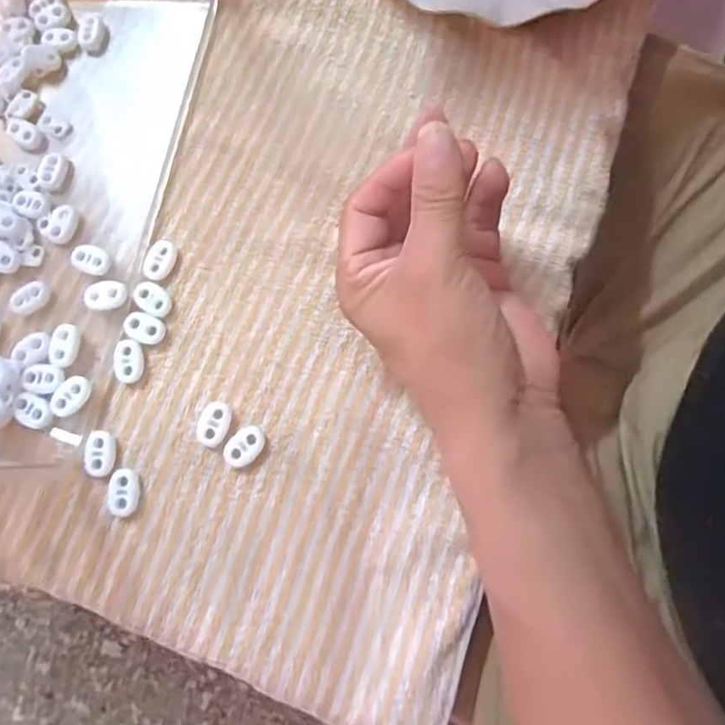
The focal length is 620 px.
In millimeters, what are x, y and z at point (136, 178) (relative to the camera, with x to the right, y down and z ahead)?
(-131, -106, 337)

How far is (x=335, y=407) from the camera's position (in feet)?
1.071

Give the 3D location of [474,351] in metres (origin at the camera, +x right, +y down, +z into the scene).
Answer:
(0.042, -0.005, 0.240)

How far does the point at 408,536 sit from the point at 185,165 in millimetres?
231

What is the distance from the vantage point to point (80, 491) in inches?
12.66

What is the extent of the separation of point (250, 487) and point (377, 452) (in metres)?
0.066

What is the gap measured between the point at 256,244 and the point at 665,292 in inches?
10.45

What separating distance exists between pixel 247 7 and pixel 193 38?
0.126 ft

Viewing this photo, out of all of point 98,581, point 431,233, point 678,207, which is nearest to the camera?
point 431,233

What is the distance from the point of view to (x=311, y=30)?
0.344m

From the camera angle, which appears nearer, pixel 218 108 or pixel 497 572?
pixel 497 572

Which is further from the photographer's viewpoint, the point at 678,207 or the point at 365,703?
the point at 678,207

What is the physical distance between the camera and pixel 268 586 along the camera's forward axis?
0.321 meters

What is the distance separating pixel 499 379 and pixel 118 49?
298 mm

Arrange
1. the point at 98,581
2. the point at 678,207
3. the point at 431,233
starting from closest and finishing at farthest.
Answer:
1. the point at 431,233
2. the point at 98,581
3. the point at 678,207

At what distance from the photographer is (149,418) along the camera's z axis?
32.6 centimetres

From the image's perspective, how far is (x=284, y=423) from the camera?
326mm

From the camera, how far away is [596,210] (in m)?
0.341

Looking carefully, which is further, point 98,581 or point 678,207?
point 678,207

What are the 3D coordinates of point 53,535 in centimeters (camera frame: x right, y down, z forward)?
(-15.5, 8.5, 31.7)

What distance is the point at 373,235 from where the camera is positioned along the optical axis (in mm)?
278

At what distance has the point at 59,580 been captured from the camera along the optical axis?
31.6 cm

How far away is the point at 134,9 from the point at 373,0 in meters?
0.147
